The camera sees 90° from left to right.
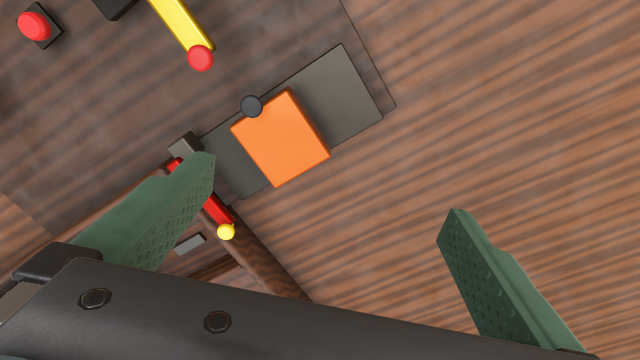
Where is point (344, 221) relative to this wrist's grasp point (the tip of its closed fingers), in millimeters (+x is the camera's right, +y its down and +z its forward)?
(31, 52, 329)

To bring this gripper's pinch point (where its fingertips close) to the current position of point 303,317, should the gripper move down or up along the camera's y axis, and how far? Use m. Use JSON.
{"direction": "down", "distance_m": 0.016}

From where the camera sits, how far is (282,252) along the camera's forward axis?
51.2cm

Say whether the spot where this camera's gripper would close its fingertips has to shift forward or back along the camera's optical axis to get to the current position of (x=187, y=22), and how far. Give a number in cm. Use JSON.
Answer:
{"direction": "forward", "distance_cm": 12.6}

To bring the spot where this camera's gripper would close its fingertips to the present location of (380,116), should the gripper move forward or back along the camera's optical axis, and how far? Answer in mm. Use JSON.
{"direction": "forward", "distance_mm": 232}

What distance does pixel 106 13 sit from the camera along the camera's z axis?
0.34 metres

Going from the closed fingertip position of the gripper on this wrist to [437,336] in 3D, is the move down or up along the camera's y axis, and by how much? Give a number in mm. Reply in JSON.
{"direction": "down", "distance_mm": 22}

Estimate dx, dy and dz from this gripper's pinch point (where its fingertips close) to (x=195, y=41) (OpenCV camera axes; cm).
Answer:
(-11.5, -13.1, 13.3)

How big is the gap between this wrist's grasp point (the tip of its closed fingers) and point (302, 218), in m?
0.33

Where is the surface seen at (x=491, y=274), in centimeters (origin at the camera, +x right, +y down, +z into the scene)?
(6.0, 3.3, 11.2)

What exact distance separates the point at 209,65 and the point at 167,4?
5.9 centimetres

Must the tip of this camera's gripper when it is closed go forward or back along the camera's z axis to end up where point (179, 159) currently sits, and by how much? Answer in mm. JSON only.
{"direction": "forward", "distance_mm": 204}

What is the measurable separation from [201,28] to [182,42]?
0.02 meters

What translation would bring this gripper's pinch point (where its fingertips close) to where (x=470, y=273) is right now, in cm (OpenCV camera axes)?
(5.3, 2.7, -2.8)

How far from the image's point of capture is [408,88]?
0.39m

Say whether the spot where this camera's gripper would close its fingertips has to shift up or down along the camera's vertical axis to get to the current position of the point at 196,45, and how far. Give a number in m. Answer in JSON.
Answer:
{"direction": "up", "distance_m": 0.124}

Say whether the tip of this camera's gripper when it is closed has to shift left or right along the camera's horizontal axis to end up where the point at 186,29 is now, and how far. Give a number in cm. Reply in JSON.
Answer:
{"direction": "left", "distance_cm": 12.1}

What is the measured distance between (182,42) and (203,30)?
0.02 meters

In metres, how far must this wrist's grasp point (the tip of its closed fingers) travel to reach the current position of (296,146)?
0.21

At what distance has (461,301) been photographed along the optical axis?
54.3 cm
